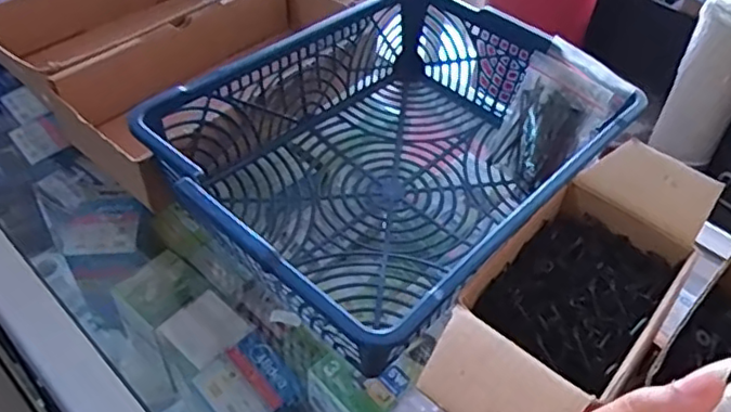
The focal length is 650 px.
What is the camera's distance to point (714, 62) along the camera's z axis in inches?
42.49

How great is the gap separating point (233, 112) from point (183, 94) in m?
0.051

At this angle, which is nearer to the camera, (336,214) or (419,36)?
(336,214)

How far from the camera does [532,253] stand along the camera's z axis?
38.5cm

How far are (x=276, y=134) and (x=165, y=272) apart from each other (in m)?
0.177

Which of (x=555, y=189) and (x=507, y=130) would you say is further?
(x=507, y=130)

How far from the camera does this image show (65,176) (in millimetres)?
691

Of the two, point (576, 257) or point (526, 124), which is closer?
point (576, 257)

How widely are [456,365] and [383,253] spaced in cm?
15.9

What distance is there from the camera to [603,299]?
36.0 cm

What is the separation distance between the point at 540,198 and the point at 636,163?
0.232ft

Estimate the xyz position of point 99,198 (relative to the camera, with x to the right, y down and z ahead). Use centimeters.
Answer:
(-25.7, -0.8, 64.0)

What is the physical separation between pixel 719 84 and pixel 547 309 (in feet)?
3.108

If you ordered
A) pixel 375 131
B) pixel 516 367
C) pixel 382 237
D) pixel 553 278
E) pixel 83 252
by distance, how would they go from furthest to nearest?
pixel 83 252 > pixel 375 131 > pixel 382 237 > pixel 553 278 > pixel 516 367

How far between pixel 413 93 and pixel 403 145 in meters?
0.078

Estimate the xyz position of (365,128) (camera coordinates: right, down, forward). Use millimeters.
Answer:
(0, -66, 548)

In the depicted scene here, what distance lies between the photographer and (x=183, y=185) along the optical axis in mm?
371

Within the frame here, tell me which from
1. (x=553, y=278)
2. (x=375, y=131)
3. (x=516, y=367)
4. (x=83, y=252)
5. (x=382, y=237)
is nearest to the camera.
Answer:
(x=516, y=367)

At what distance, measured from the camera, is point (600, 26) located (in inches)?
61.09

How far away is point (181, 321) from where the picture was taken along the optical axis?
57.0 centimetres

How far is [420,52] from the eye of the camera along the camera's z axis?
589 millimetres

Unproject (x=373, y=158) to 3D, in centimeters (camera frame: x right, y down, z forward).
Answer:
(0.6, -3.8, 51.9)

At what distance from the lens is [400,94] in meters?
0.582
